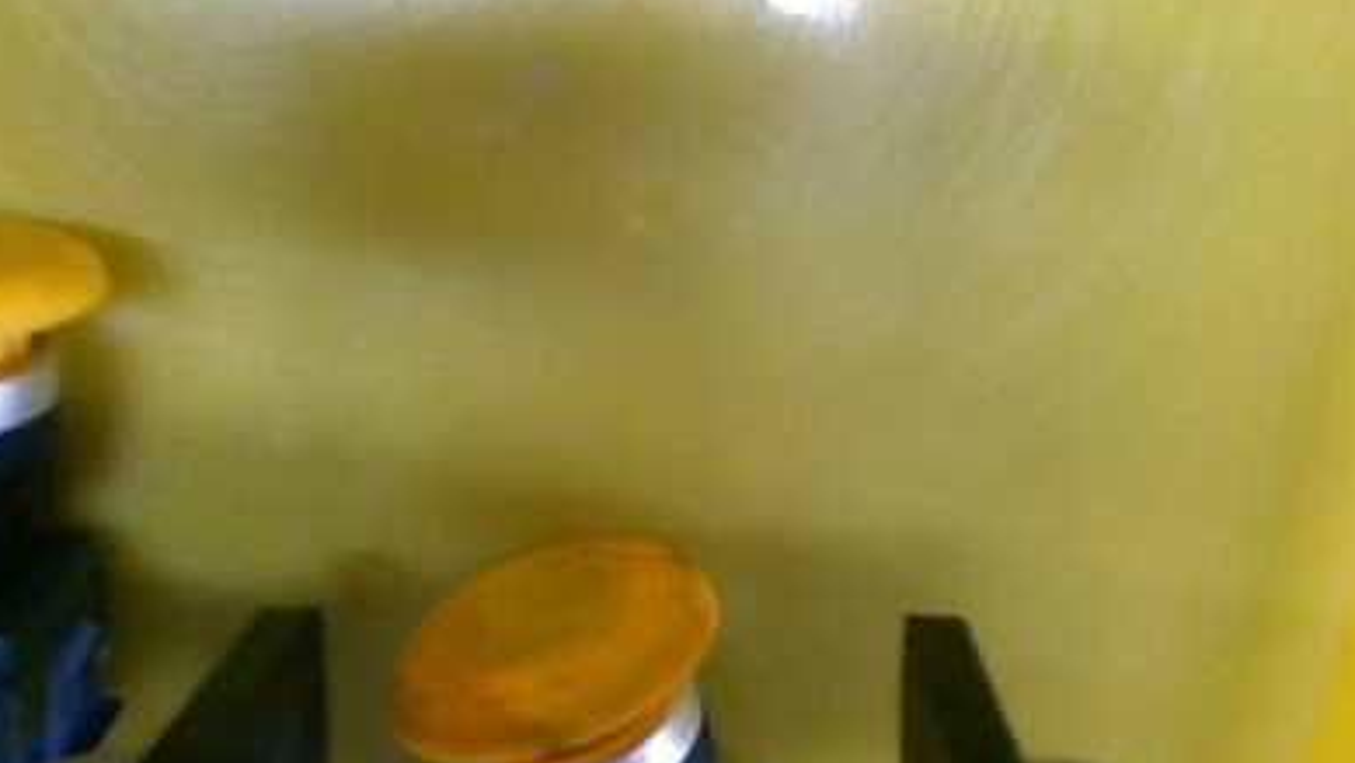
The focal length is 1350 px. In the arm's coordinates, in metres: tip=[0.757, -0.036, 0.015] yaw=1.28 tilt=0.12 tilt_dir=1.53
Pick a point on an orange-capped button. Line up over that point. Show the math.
Orange-capped button: at (555, 660)
Spot straight below the gripper: (620, 677)
Gap right in the picture ~ -0.008 m
Gap up in the picture ~ 0.006 m
Picture right, in the arm's axes = (cos(yaw), sin(yaw)) = (cos(1.28), sin(1.28)) = (0.287, 0.958)
Picture up, in the arm's axes = (-sin(yaw), cos(yaw)) = (-0.958, 0.287)
Move = gap right * picture right + gap up * picture up = -0.008 * (0.287, 0.958) + 0.006 * (-0.958, 0.287) = (-0.008, -0.006) m
Target = tip + move = (0.757, -0.036) + (-0.008, -0.006) = (0.749, -0.042) m
Length of the move = sqrt((-0.008)**2 + (-0.006)**2) = 0.010 m
Lined up before the move (within 0.02 m)? 0.010 < 0.02, so yes
